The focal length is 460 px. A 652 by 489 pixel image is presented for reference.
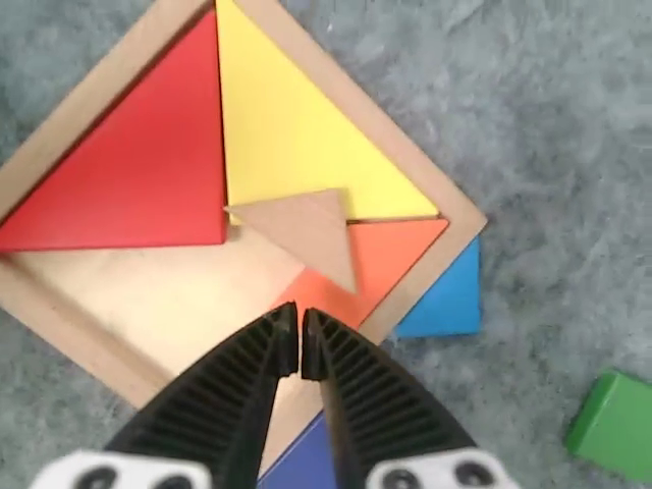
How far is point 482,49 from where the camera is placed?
0.521 ft

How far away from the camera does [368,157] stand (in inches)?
5.80

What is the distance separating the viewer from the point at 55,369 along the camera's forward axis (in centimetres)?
15.0

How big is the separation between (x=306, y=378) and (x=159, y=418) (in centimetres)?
4.5

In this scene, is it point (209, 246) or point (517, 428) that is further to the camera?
point (517, 428)

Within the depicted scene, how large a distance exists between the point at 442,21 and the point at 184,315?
0.425 feet

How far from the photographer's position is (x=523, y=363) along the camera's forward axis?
0.571 ft

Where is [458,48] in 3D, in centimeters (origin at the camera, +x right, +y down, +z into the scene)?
(4.7, -6.5, 15.8)

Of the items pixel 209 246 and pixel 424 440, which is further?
pixel 209 246

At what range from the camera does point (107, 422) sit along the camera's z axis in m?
0.153

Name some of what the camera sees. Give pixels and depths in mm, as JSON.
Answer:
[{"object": "small tan triangle", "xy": [307, 229], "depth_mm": 146}, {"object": "yellow triangle", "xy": [295, 133], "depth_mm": 143}, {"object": "red triangle", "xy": [142, 173], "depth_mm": 137}]

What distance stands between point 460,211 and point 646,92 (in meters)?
0.086

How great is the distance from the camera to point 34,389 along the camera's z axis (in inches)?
5.85

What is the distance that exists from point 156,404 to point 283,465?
0.084m

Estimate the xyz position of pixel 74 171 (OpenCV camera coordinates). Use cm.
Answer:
(-7.1, -2.0, 13.5)

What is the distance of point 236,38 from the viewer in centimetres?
13.8

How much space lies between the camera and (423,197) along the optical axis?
0.151 metres

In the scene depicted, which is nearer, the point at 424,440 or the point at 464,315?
the point at 424,440
